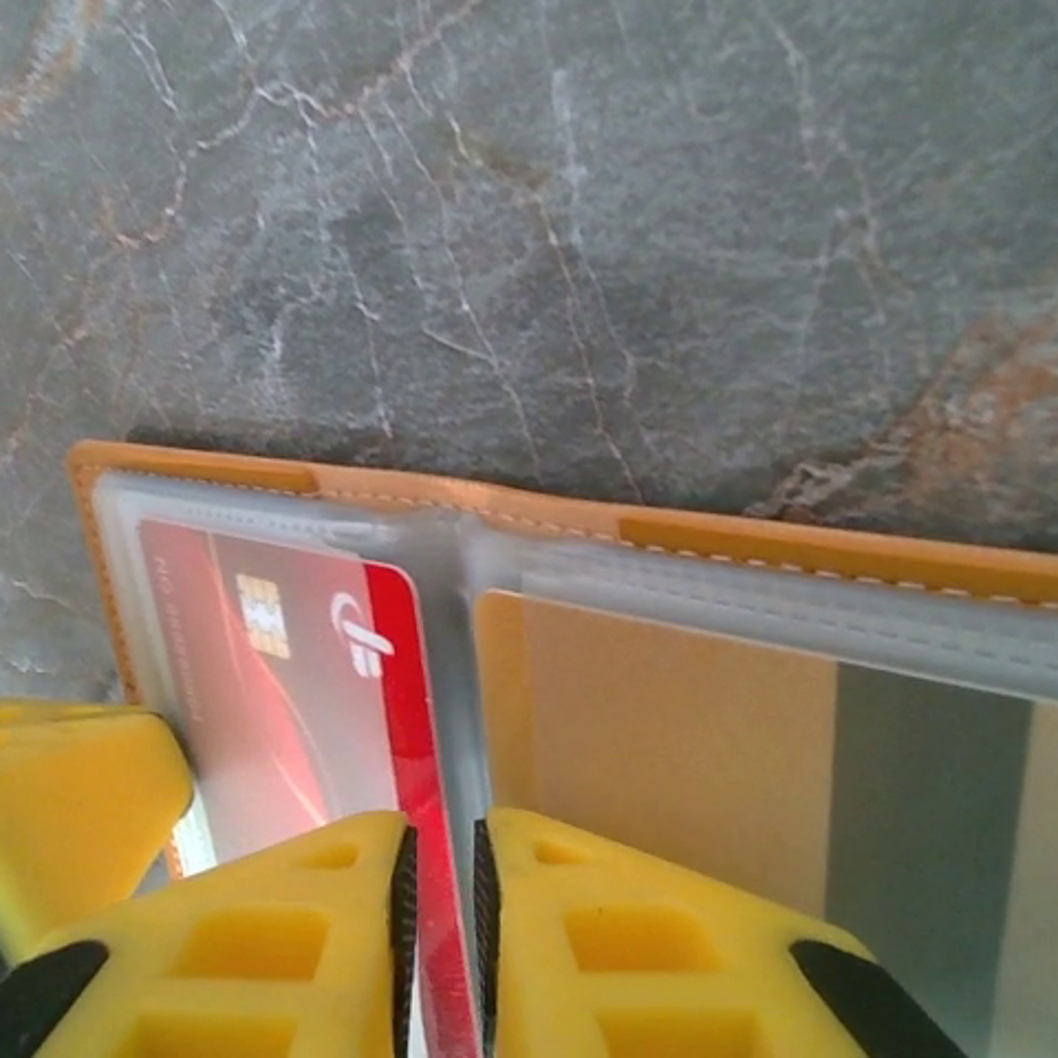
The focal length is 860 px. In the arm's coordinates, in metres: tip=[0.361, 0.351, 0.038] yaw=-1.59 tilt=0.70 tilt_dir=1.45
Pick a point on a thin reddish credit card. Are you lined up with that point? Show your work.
Thin reddish credit card: pixel (294, 644)
Going straight down, the gripper lands at: (476, 820)
Error right in the image ≈ -0.029 m
Error up in the image ≈ 0.012 m
Image right, in the arm's axes = (cos(yaw), sin(yaw)) = (cos(-1.59), sin(-1.59)) = (-0.019, -1.000)
Image up, in the arm's axes = (-sin(yaw), cos(yaw)) = (1.000, -0.019)
Move = error right · image right + error up · image up = -0.029 · (-0.019, -1.000) + 0.012 · (1.000, -0.019) = (0.013, 0.029) m
New position = tip + move = (0.361, 0.351) + (0.013, 0.029) = (0.374, 0.380) m
Length of the move = √(0.013² + 0.029²) = 0.032 m
Lined up (within 0.02 m)? 0.032 ≥ 0.02, so no
